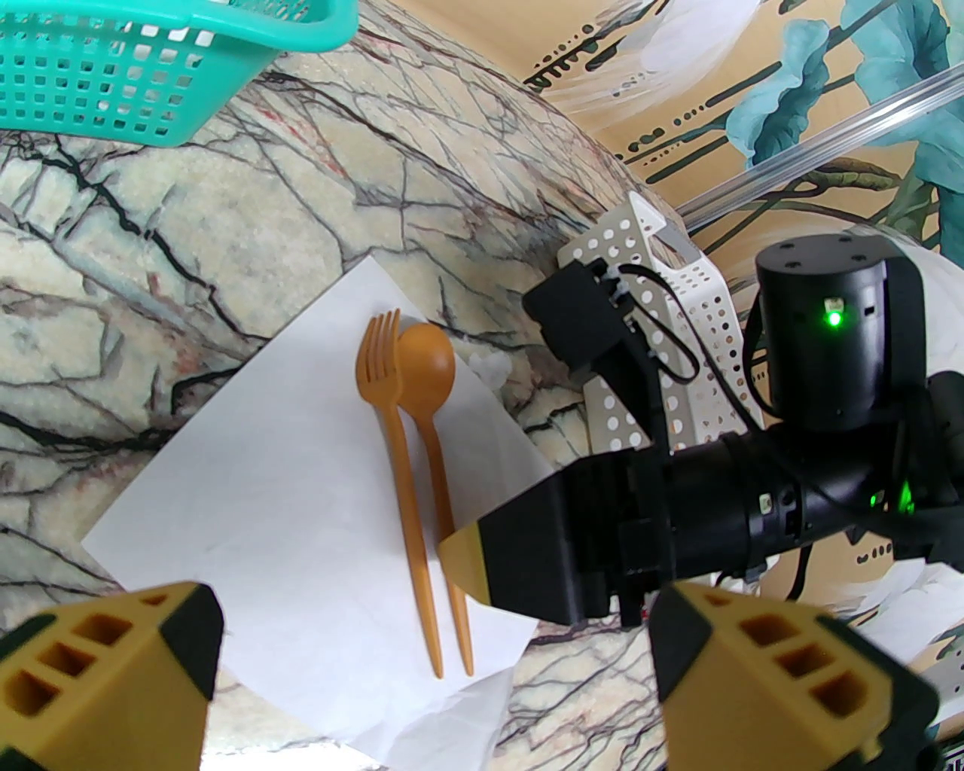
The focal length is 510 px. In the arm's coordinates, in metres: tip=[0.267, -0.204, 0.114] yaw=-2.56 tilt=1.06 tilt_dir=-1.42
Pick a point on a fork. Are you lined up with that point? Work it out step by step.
Fork: at (399, 452)
Where the gripper would land if it went straight down: (244, 588)
Error right in the image ≈ 0.065 m
Error up in the image ≈ 0.065 m
Image right, in the arm's axes = (cos(yaw), sin(yaw)) = (cos(-2.56), sin(-2.56)) = (-0.836, -0.549)
Image up, in the arm's axes = (-sin(yaw), cos(yaw)) = (0.549, -0.836)
Move = error right × image right + error up × image up = 0.065 × (-0.836, -0.549) + 0.065 × (0.549, -0.836) = (-0.019, -0.090) m
Target = tip + move = (0.267, -0.204) + (-0.019, -0.090) = (0.248, -0.294) m
Distance to move = √((-0.019)² + (-0.090)²) = 0.092 m
Lined up (within 0.02 m)? 0.092 ≥ 0.02, so no
